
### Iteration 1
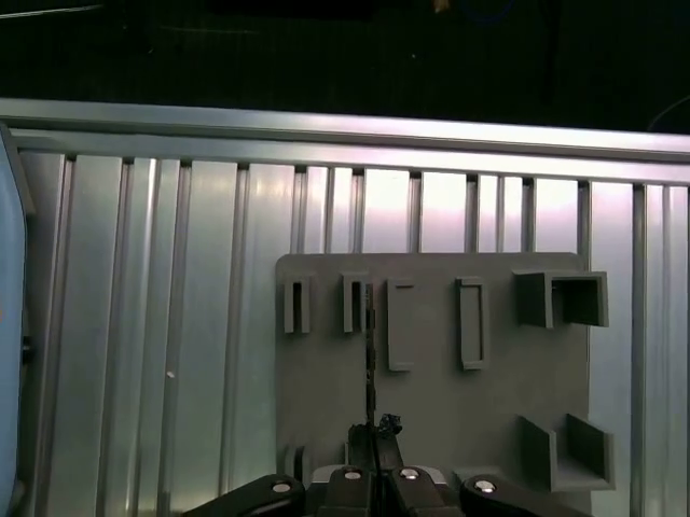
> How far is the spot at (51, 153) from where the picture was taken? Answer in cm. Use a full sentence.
Relative to the camera, the spot at (51, 153) sits at a depth of 28.8 centimetres.
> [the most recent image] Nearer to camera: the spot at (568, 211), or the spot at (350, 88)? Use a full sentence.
Between the spot at (350, 88) and the spot at (568, 211), the nearer to the camera turns out to be the spot at (568, 211).
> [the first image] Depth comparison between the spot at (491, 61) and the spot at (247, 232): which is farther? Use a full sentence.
When the spot at (491, 61) and the spot at (247, 232) are compared by camera distance, the farther is the spot at (491, 61).

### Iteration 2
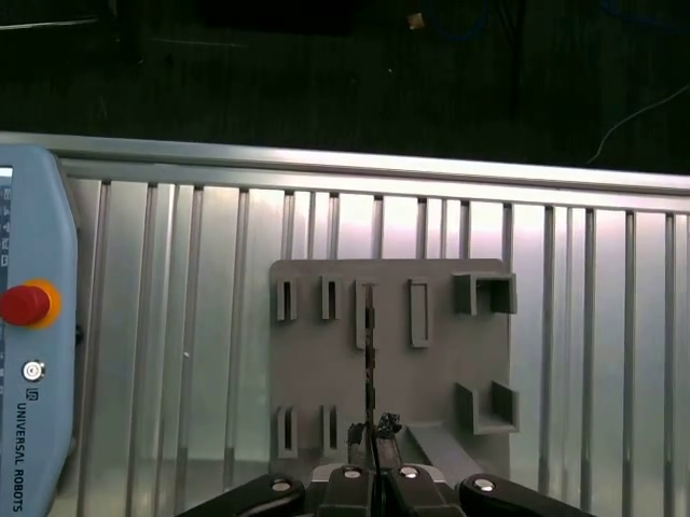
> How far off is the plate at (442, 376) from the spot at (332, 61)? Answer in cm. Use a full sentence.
The segment joining the spot at (332, 61) and the plate at (442, 376) has a length of 105.4 centimetres.

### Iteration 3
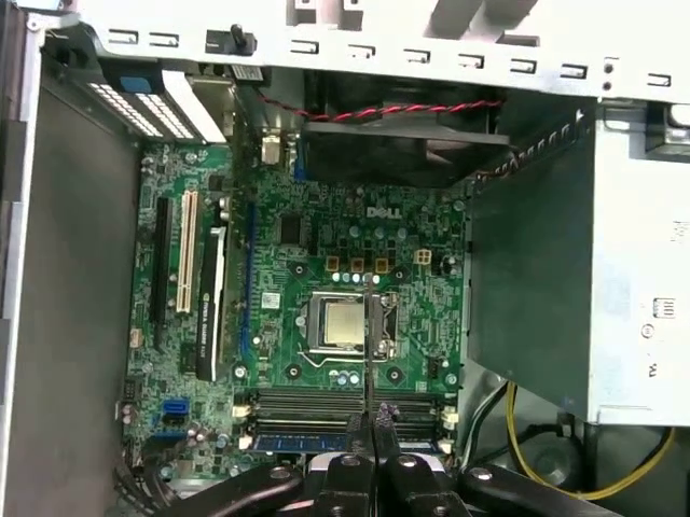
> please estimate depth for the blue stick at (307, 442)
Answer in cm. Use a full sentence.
From where the picture was taken, the blue stick at (307, 442) is about 30.3 centimetres away.
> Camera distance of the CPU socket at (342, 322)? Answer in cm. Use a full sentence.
Relative to the camera, the CPU socket at (342, 322) sits at a depth of 31.3 centimetres.
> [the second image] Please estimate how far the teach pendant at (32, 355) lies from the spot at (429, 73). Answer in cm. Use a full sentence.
distance from the teach pendant at (32, 355) to the spot at (429, 73) is roughly 117.5 centimetres

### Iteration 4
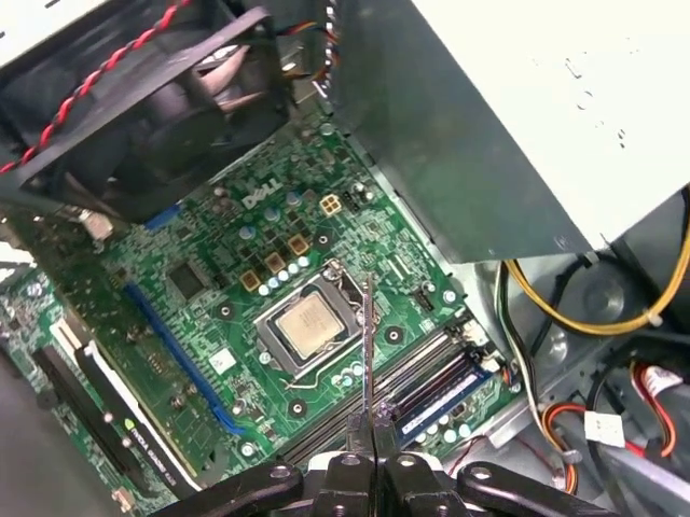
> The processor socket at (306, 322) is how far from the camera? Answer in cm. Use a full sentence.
The range from the camera to the processor socket at (306, 322) is 26.1 centimetres.

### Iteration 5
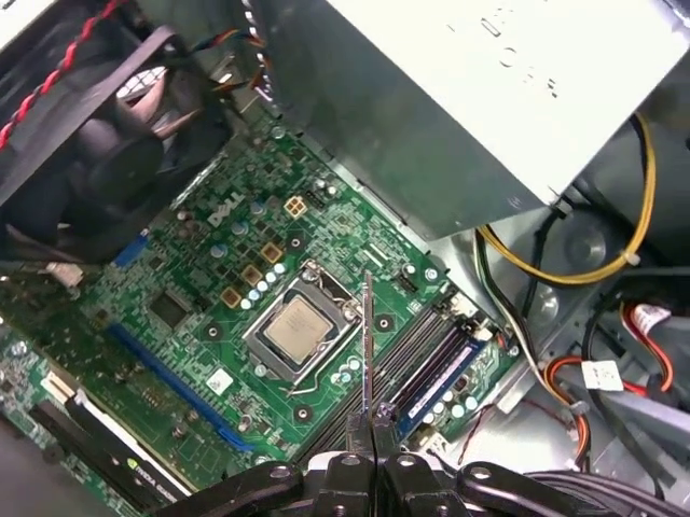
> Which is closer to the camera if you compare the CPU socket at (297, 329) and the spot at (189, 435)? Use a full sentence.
Between the CPU socket at (297, 329) and the spot at (189, 435), the one closer to the camera is the spot at (189, 435).
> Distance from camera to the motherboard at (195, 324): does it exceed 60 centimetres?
no
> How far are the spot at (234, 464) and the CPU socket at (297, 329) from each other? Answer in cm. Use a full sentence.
The segment joining the spot at (234, 464) and the CPU socket at (297, 329) has a length of 8.6 centimetres.
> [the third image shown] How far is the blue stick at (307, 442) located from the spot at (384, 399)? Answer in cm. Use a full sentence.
distance from the blue stick at (307, 442) to the spot at (384, 399) is roughly 6.3 centimetres
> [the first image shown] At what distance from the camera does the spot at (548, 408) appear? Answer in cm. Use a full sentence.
The camera is separated from the spot at (548, 408) by 28.1 centimetres.

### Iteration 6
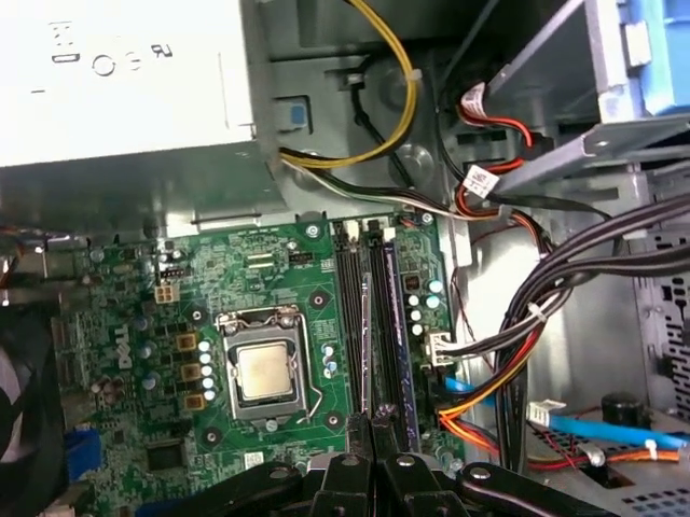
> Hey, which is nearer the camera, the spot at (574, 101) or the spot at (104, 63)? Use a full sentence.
Of the spot at (104, 63) and the spot at (574, 101), the one nearer the lens is the spot at (104, 63).
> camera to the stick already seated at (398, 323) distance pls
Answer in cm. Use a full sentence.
The stick already seated at (398, 323) lies at roughly 25.2 centimetres from the camera.
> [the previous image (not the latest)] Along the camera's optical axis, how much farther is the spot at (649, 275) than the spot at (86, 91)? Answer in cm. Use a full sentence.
The offset in depth of the spot at (649, 275) relative to the spot at (86, 91) is 13.7 centimetres.
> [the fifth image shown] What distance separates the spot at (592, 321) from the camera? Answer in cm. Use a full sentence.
Relative to the camera, the spot at (592, 321) sits at a depth of 22.0 centimetres.
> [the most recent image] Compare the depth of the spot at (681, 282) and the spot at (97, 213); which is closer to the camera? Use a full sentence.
Between the spot at (681, 282) and the spot at (97, 213), the one that comes first in depth is the spot at (97, 213).
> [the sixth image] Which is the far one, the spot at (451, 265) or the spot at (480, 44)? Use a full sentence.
Between the spot at (480, 44) and the spot at (451, 265), the one that lies farther from the camera is the spot at (451, 265).
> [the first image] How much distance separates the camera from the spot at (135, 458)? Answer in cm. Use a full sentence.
The spot at (135, 458) appears at a camera distance of 28.0 centimetres.
